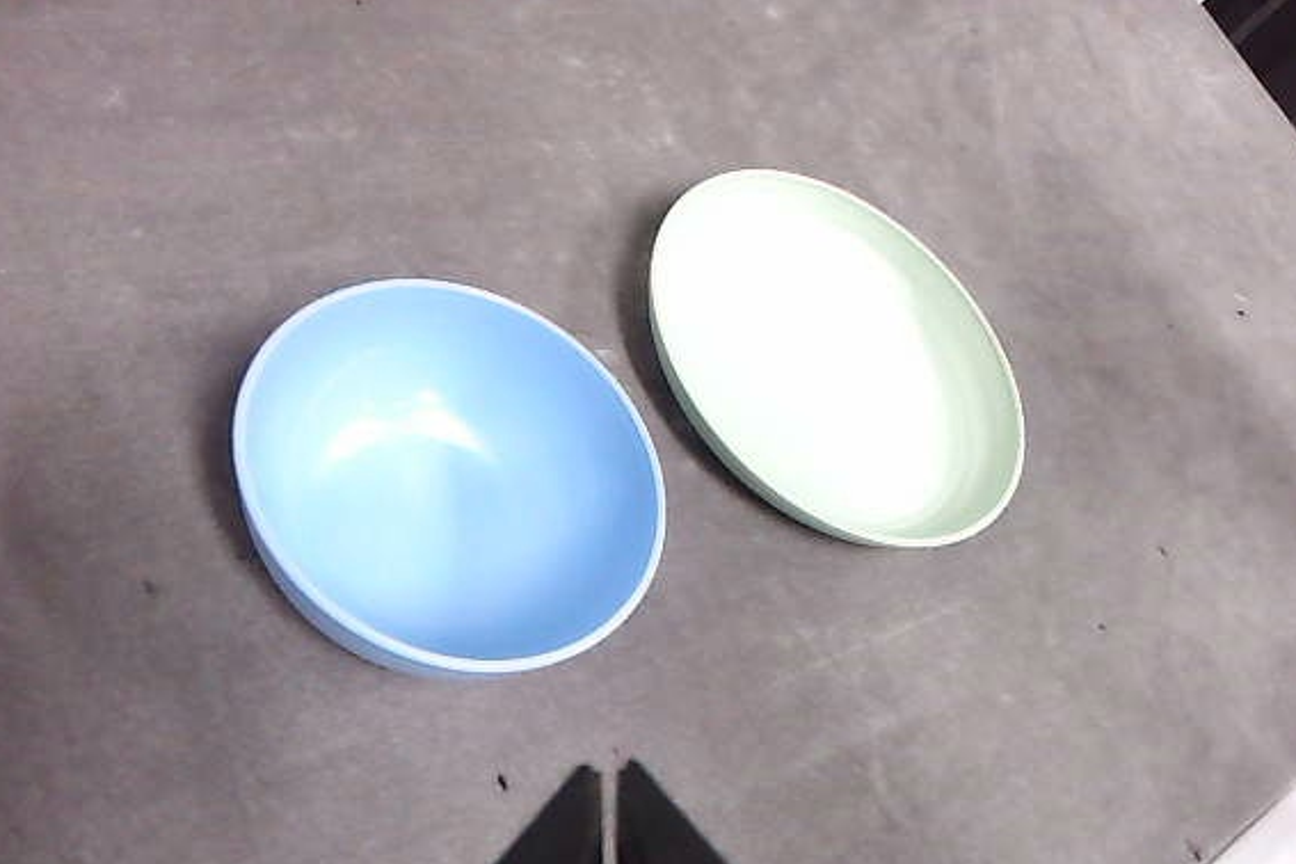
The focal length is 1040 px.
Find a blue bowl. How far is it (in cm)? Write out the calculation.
Position in the image: (451, 476)
Endpoints: (234, 477), (661, 477)
Span in the image = 661 − 234 = 427 px
Real span ≈ 13.9 cm
Distance = focal length × real span / span in the image = 1040 × 13.9 / 427 = 33.9 cm
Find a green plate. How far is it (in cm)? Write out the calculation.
Position in the image: (837, 355)
Endpoints: (673, 204), (991, 522)
Span in the image = √((991 − 673)² + (522 − 204)²) = 450 px
Real span ≈ 20.0 cm
Distance = focal length × real span / span in the image = 1040 × 20.0 / 450 = 46.2 cm
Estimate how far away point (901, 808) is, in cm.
40.2
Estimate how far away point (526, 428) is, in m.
0.374
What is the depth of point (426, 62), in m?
0.469
